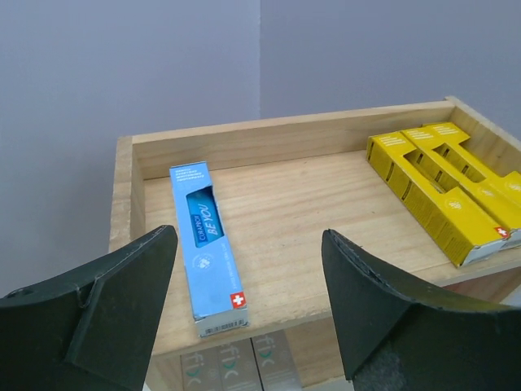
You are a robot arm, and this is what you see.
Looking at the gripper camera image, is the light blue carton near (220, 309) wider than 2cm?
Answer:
yes
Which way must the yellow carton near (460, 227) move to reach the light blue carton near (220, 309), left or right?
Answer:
left
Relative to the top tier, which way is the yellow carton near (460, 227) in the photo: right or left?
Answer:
right
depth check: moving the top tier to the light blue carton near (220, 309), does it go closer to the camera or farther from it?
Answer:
closer
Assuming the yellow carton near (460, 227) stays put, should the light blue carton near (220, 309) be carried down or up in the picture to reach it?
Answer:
up
